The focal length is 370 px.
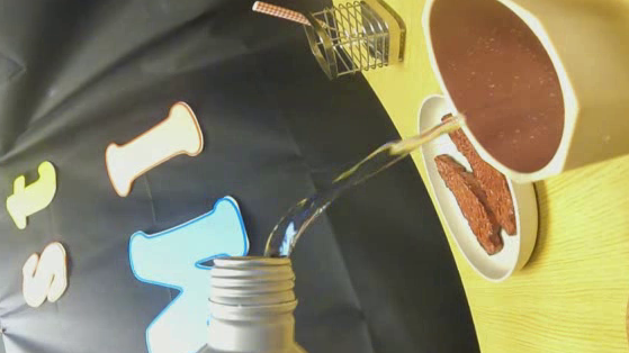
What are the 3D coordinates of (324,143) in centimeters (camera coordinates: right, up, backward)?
(2.0, 7.2, -69.1)

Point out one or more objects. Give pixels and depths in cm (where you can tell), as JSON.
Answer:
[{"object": "wire basket", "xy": [355, 36]}, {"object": "small white plate", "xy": [478, 193], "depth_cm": 31.2}, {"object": "wooden table", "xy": [602, 238]}]

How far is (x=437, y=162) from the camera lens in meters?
0.387

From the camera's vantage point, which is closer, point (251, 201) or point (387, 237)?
point (387, 237)

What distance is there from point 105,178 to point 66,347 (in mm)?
513

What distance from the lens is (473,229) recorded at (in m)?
0.338

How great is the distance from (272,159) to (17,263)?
2.864 ft

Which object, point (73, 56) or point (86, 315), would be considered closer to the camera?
point (86, 315)

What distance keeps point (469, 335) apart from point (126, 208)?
0.759 m

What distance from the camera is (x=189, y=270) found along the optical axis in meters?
0.657

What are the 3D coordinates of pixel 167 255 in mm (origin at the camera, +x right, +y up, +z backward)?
(-296, -175, -683)

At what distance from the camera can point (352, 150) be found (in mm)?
673

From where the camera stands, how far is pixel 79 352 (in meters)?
0.654

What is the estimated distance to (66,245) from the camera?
781mm

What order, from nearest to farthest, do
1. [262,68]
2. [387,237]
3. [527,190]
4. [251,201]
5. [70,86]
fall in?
[527,190], [387,237], [251,201], [262,68], [70,86]

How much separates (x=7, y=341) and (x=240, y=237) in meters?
0.916

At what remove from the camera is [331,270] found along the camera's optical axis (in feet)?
1.948

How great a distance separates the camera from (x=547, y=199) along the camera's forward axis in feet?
0.748
